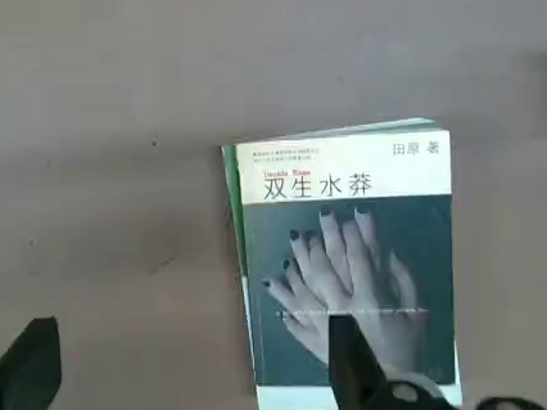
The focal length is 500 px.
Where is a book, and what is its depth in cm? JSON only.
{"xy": [342, 210], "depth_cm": 40.1}
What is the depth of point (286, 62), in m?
0.451
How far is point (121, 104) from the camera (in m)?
0.465
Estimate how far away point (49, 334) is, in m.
0.133
